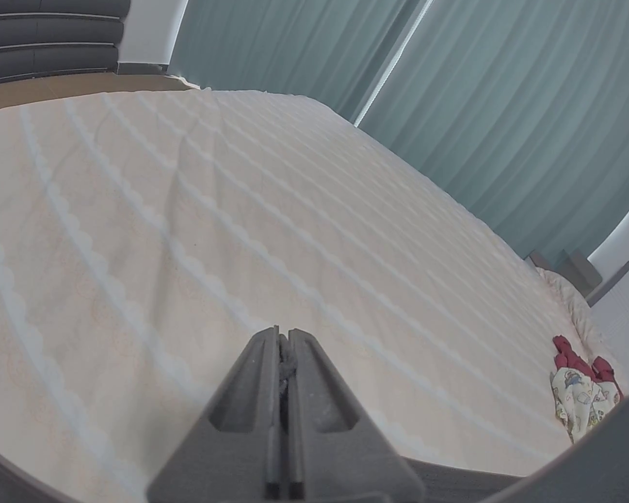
Nearer to camera: point (238, 310), or point (181, 380)?

point (181, 380)

Which is farther from the spot the photo was taken from, point (127, 154) or point (376, 30)?

point (376, 30)

Tell me the distance between the camera and point (380, 62). (Unit: mm) Digits only.

1120

distance camera point (81, 235)
(Unit: mm) Digits only.

175

distance from camera to point (75, 336)? (Unit: mm) Digits only.

133

How much is the distance from point (127, 154) to point (238, 310)? (Unit: mm) Digits only.

255

